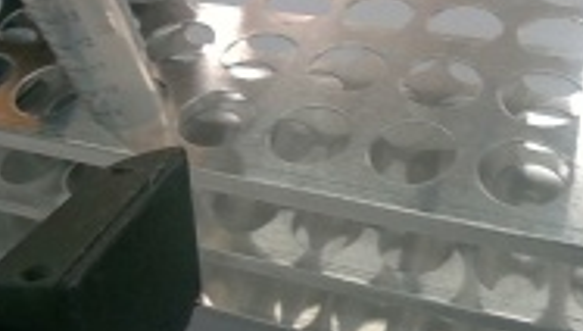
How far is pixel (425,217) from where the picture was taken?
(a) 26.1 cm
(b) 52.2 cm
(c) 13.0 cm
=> c
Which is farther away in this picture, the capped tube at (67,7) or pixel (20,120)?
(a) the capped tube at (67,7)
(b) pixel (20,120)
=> b
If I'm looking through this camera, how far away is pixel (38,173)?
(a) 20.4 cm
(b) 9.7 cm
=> a
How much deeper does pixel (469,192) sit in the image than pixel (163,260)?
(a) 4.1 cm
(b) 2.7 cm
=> a
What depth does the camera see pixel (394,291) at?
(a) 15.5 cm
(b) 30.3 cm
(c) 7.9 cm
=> a
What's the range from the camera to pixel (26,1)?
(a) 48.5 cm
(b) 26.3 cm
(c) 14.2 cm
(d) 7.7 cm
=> c
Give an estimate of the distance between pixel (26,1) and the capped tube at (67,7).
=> 0.8 cm
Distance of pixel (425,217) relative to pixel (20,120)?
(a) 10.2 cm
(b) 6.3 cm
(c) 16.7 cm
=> a
